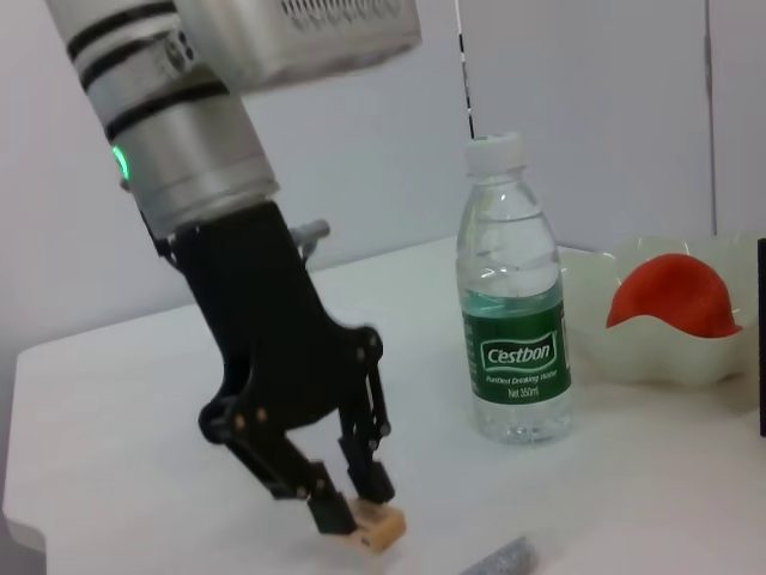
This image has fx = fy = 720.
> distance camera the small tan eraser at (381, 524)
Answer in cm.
~31.8 cm
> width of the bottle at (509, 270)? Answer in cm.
~5.8 cm
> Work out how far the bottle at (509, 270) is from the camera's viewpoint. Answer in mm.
~396 mm
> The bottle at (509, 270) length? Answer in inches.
~6.9 in
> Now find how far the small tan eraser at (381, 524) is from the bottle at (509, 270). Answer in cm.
~15.4 cm
